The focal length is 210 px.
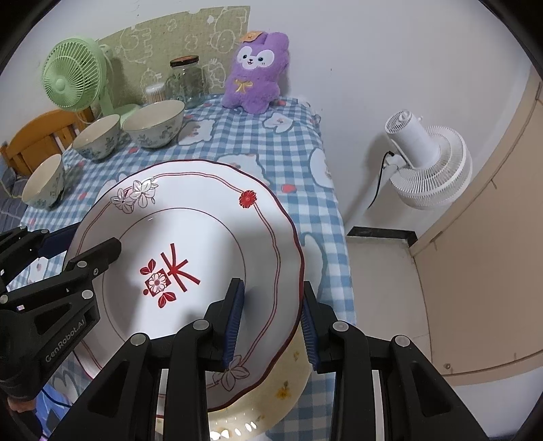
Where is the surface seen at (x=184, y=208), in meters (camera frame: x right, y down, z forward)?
(-0.065, -0.019, 0.149)

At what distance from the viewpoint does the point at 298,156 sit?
0.348m

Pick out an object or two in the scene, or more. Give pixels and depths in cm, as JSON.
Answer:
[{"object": "cream dish", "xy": [272, 394], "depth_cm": 12.9}]

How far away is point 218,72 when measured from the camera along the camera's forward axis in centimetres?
43.3

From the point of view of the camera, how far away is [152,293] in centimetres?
12.7

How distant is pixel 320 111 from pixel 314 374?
2.084 feet

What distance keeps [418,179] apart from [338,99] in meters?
0.320

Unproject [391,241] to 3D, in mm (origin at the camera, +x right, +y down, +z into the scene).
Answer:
(763, 49, 1156)

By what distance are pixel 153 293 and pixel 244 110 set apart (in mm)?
454

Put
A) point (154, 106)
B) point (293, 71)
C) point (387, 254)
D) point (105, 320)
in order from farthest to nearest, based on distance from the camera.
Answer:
point (387, 254)
point (293, 71)
point (154, 106)
point (105, 320)

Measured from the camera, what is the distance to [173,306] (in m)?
0.124

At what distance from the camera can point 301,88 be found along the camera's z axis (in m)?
0.477

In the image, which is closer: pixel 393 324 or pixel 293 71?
pixel 293 71

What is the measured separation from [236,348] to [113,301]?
0.332 ft

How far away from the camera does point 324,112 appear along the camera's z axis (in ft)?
1.773

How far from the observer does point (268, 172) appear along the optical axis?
320mm

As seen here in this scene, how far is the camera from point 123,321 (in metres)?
0.116

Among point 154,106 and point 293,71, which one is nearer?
point 154,106
